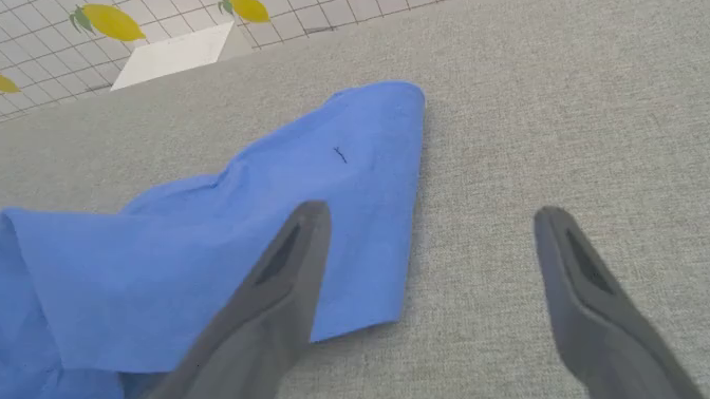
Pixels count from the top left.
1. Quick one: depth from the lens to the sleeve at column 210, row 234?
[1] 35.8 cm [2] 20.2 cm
2
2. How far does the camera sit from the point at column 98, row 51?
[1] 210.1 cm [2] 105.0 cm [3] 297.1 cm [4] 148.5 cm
2
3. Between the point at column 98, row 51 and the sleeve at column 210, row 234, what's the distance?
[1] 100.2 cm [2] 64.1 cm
1
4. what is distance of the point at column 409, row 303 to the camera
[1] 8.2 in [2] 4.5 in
1
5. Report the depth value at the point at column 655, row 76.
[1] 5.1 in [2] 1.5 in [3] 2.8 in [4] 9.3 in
4
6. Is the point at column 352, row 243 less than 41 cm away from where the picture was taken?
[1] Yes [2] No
1
